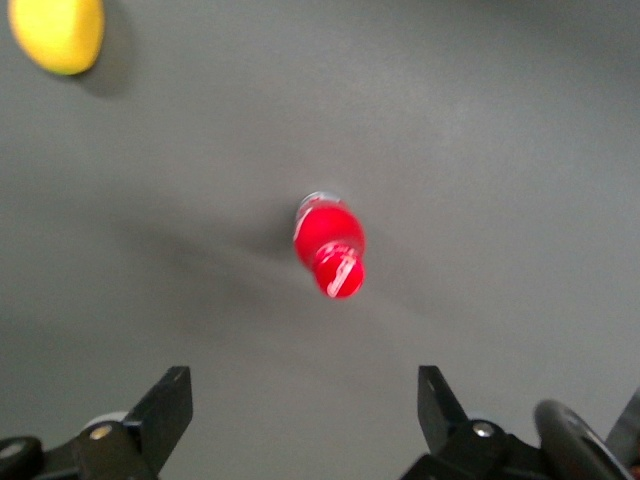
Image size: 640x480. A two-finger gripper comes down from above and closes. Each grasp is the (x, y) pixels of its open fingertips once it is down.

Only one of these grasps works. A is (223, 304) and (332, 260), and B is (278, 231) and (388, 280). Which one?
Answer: B

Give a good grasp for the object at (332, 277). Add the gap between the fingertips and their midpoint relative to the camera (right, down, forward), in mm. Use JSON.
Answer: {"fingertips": [[292, 269], [370, 235]], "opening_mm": 52, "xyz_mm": [4, 7, 235]}

